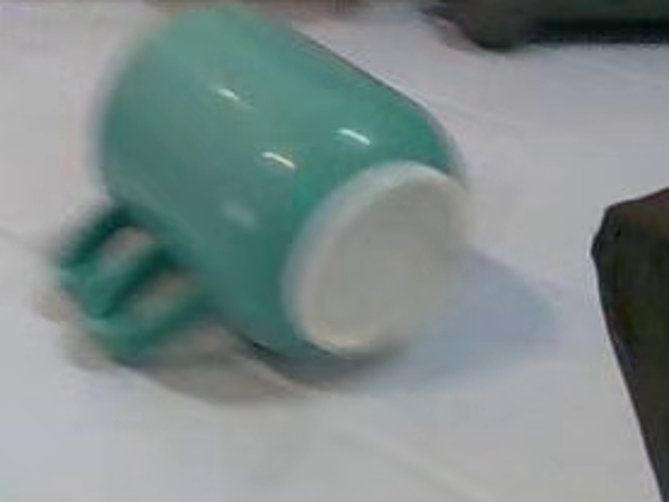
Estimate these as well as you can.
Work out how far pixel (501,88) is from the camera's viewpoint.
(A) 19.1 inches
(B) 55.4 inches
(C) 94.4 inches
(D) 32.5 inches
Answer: (A) 19.1 inches
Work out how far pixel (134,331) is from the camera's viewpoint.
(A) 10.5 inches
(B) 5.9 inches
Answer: (A) 10.5 inches
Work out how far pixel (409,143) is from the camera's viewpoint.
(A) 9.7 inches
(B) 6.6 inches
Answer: (A) 9.7 inches
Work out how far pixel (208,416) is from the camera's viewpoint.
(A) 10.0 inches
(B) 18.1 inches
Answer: (A) 10.0 inches
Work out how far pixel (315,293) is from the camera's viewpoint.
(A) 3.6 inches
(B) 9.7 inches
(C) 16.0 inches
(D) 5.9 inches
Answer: (B) 9.7 inches
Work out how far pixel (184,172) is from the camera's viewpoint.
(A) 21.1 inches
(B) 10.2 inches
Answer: (B) 10.2 inches
